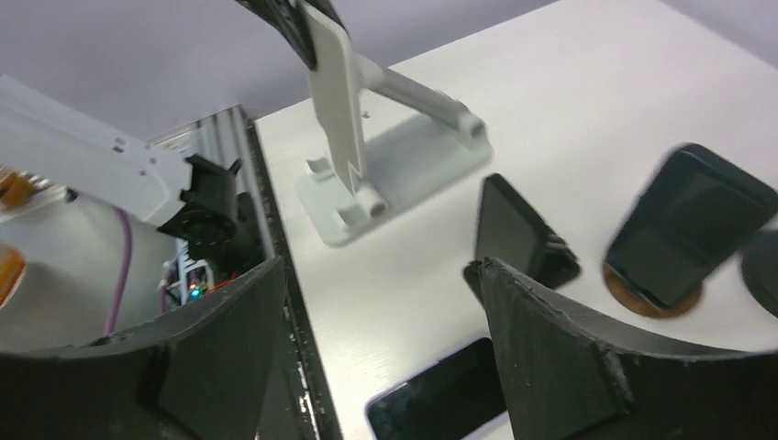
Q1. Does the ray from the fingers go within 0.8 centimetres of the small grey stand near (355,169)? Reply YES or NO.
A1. NO.

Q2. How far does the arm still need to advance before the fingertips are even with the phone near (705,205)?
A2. Approximately 4.1 inches.

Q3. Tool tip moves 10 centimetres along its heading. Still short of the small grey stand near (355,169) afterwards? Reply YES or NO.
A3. NO.

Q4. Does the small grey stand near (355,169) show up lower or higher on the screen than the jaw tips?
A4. Higher.

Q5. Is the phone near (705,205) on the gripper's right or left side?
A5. Right.

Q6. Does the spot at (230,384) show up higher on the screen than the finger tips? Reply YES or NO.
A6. NO.

